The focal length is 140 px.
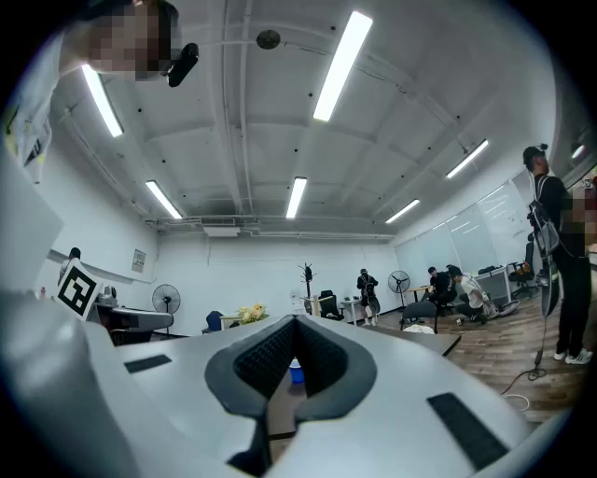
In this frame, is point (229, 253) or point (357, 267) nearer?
point (229, 253)

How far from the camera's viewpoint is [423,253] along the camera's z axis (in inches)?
139.91

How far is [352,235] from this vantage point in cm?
420.2

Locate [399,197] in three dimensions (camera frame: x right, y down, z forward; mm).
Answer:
(3272, -1531, 3852)

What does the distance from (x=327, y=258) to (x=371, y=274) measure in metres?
1.644

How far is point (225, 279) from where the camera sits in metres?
3.423

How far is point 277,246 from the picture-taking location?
4090 millimetres

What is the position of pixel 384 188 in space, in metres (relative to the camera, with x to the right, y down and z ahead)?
(2.578, -1.692, 3.653)

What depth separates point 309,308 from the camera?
2451 millimetres

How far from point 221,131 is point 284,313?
156.22 inches

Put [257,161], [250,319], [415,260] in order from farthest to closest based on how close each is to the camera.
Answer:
[415,260] > [257,161] > [250,319]

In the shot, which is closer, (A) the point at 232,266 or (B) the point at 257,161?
(B) the point at 257,161

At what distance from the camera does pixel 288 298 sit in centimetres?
358.5

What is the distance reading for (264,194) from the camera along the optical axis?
3419 millimetres

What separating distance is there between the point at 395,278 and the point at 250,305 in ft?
15.133

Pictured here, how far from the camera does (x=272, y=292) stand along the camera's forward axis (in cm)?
356.2

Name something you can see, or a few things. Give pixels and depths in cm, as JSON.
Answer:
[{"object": "blue cup", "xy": [297, 372], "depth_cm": 47.4}]

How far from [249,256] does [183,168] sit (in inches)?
103.97
